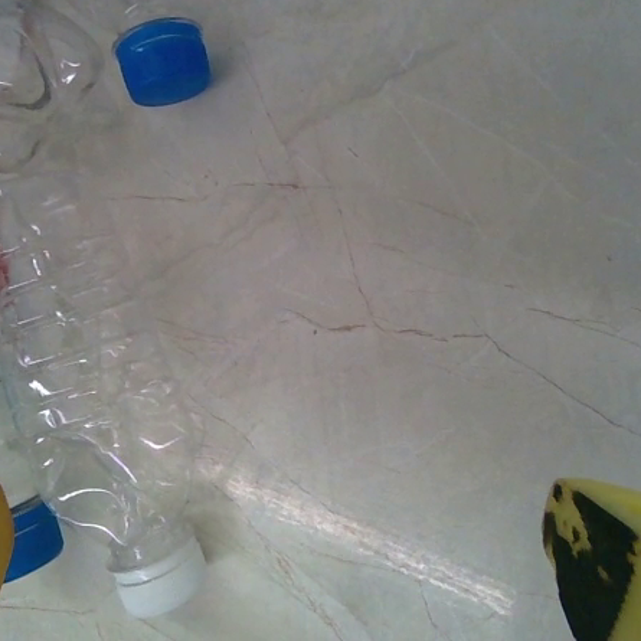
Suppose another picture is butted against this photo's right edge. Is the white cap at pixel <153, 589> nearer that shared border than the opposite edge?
no

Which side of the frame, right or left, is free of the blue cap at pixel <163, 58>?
right

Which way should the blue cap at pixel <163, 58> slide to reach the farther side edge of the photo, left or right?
right

